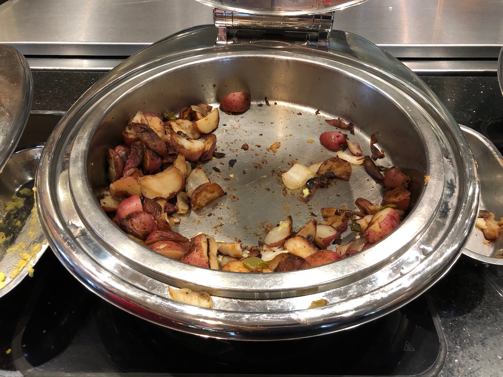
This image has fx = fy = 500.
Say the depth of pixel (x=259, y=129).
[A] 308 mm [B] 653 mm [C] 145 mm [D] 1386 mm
B
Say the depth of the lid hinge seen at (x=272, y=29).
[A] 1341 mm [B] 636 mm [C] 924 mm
B
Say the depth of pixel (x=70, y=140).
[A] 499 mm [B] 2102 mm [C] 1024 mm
A
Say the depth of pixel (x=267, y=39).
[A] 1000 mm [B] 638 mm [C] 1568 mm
B
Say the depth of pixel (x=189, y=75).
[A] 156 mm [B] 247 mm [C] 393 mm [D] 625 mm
D
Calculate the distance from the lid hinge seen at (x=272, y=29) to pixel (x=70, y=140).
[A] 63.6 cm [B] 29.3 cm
B
